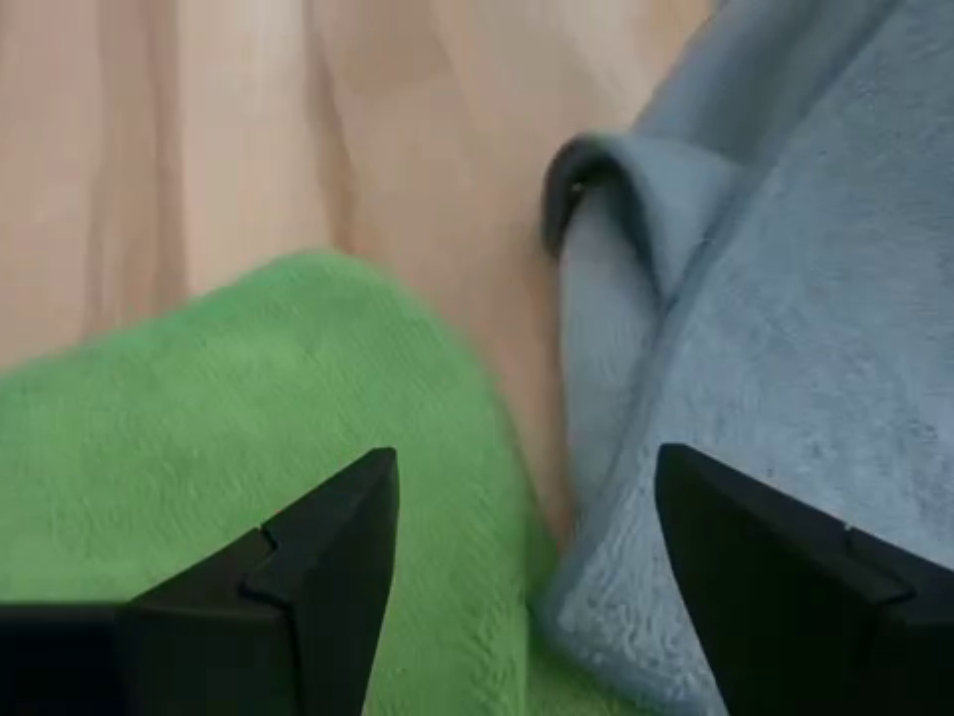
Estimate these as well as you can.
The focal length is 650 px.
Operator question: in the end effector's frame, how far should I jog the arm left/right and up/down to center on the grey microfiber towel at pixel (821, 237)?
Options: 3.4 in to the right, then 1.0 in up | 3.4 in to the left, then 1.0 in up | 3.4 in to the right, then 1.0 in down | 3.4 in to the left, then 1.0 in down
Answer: 3.4 in to the right, then 1.0 in up
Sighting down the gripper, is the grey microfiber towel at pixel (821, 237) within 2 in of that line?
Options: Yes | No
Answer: No
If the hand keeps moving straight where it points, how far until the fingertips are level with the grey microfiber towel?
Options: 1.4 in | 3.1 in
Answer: 3.1 in
